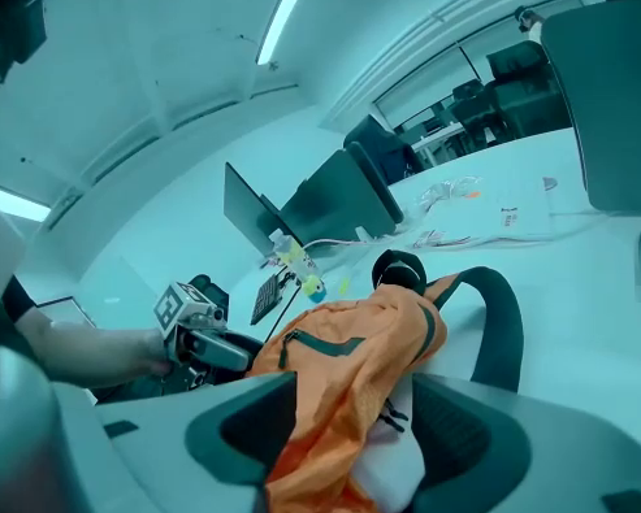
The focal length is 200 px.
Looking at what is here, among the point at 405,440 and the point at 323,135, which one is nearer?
the point at 405,440

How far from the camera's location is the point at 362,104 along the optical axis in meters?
3.037

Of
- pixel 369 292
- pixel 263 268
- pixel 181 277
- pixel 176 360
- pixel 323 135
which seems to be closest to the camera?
pixel 176 360

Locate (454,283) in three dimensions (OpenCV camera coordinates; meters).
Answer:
(0.133, 0.025, 0.167)

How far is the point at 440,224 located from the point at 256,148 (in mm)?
3330

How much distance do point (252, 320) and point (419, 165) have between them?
1.164m

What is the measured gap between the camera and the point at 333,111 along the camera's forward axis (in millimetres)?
3041

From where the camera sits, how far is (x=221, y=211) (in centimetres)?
270.0

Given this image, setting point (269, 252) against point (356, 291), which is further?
point (269, 252)

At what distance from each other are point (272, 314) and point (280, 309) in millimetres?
35

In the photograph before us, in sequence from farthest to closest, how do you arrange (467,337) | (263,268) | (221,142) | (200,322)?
1. (221,142)
2. (263,268)
3. (200,322)
4. (467,337)

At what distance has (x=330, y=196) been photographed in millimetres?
555

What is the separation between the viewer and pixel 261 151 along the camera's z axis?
2982mm

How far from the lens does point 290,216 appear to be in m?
0.832

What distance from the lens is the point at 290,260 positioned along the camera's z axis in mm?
571

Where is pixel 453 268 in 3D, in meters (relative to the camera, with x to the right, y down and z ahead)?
(0.195, 0.014, 0.251)

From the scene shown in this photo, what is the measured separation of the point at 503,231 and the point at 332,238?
0.553m

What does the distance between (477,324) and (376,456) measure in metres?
0.167

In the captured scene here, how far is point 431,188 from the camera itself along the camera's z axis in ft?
1.787

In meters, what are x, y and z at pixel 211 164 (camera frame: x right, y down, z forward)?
(-1.639, -1.383, 2.706)

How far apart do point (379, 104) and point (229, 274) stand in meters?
3.774

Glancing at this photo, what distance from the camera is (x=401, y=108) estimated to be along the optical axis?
2818 mm
